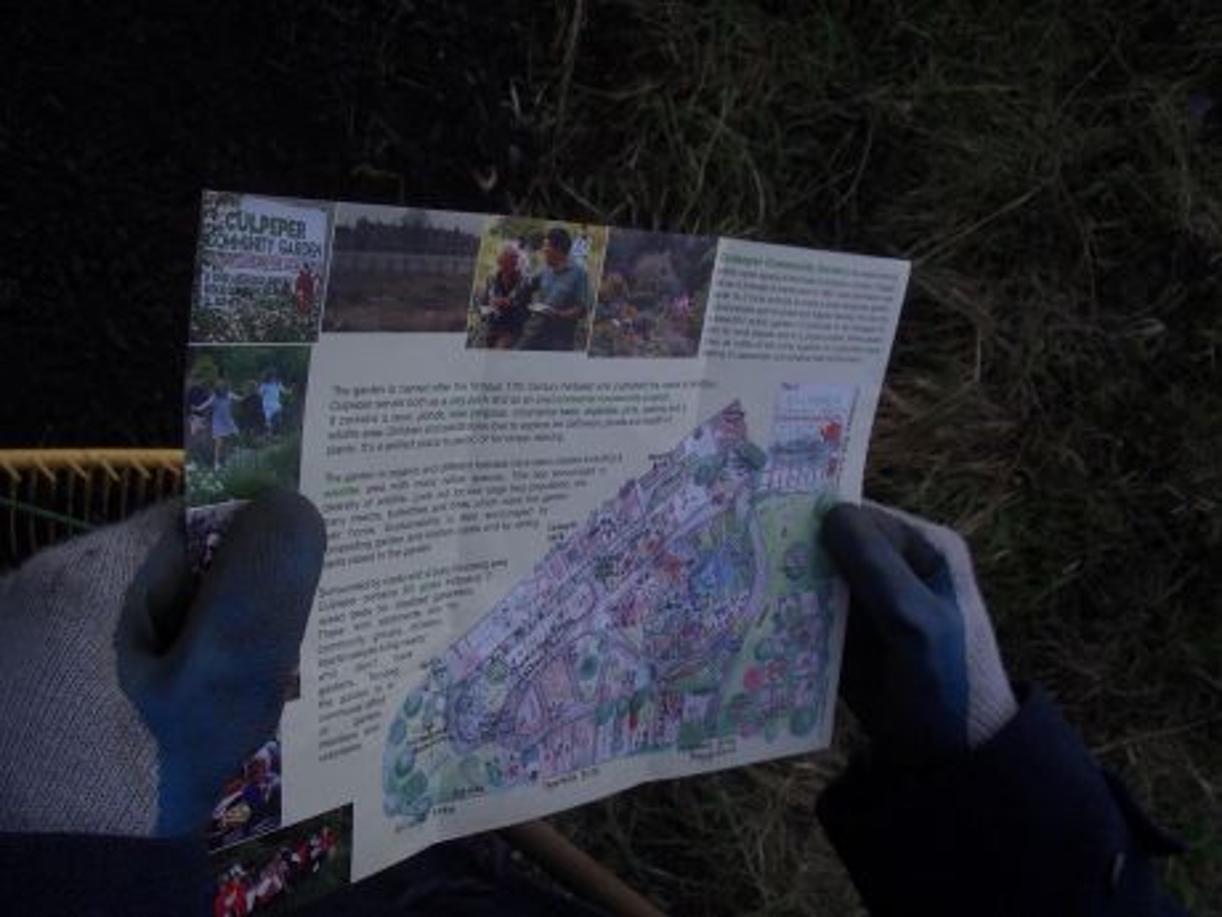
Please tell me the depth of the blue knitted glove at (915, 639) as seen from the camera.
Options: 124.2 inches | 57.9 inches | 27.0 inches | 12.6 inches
27.0 inches
